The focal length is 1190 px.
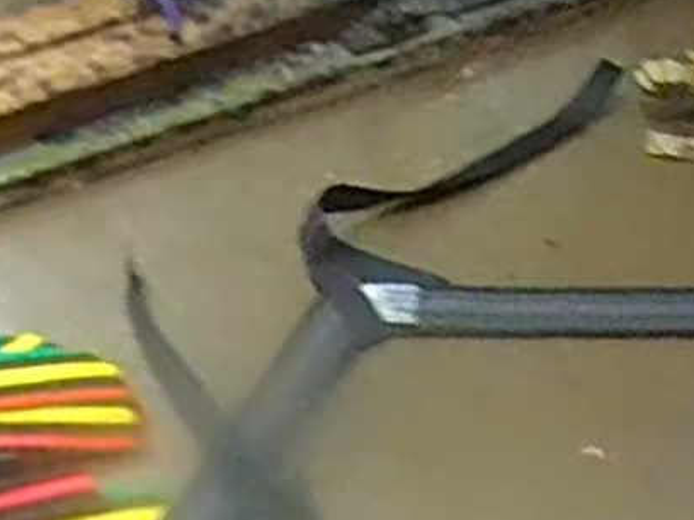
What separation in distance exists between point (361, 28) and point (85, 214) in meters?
0.183

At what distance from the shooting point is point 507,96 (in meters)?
0.678

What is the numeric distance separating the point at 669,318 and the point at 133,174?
0.895 ft

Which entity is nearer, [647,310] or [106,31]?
[647,310]

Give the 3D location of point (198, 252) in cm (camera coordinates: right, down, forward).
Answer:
(-7.2, -0.3, 58.5)

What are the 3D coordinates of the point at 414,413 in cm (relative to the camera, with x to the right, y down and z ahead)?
(2.8, 6.5, 50.0)

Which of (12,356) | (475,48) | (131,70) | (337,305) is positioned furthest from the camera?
(475,48)

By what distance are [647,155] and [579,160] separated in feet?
0.129

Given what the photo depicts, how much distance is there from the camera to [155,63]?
0.613 m

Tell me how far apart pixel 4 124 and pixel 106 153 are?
5.0 centimetres

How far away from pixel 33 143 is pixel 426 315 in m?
0.212

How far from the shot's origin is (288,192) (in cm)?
61.9

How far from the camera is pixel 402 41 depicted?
0.666 meters

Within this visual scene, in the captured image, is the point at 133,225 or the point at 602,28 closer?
the point at 133,225

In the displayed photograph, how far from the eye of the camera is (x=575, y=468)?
19.24 inches

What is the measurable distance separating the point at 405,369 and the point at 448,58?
229 millimetres

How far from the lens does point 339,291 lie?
55.4cm

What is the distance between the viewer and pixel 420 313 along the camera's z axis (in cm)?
54.1

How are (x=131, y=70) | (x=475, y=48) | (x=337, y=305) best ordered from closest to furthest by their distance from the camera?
(x=337, y=305) < (x=131, y=70) < (x=475, y=48)

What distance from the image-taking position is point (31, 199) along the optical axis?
585 mm

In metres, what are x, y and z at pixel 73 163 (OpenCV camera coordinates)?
(-0.134, -0.047, 0.604)

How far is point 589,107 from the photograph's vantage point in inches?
24.59
